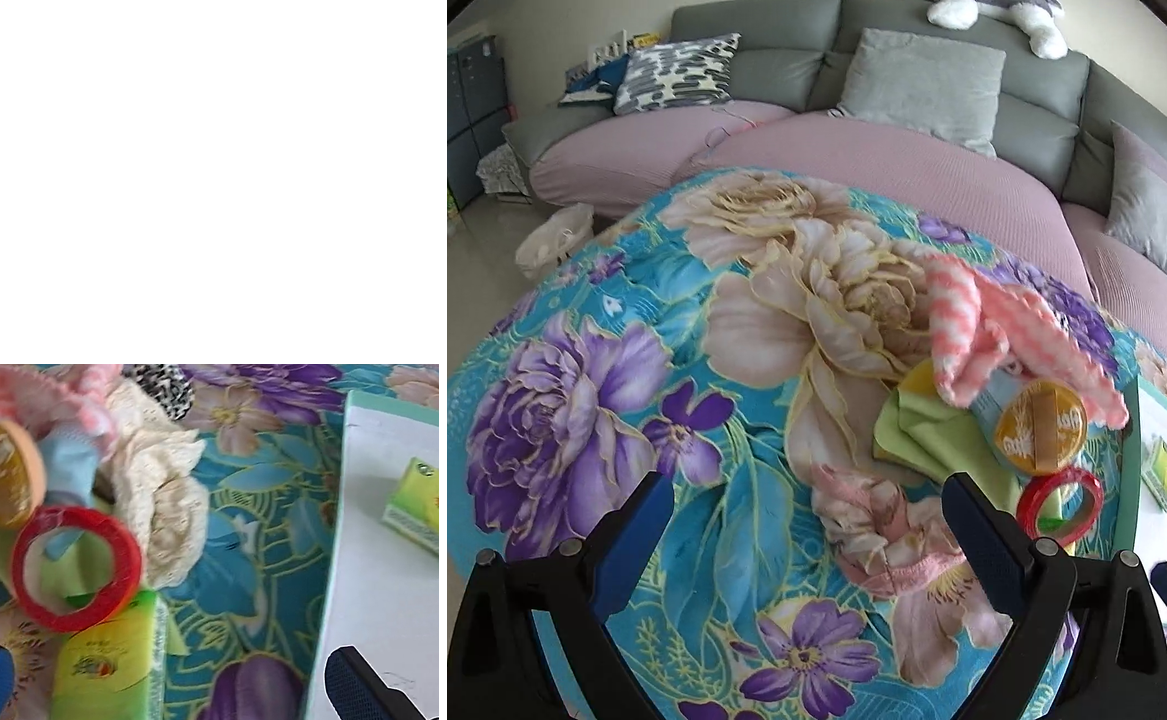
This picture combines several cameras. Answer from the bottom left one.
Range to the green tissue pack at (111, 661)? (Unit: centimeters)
The green tissue pack at (111, 661) sits about 14.8 centimeters away.
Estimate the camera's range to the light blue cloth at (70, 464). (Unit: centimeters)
Close to 15.6 centimeters.
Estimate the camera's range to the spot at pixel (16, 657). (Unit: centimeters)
I'd say 17.2 centimeters.
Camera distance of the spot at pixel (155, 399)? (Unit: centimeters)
Roughly 24.7 centimeters from the viewpoint.
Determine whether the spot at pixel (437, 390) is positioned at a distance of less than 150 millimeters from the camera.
nope
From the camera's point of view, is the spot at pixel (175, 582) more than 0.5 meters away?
nope
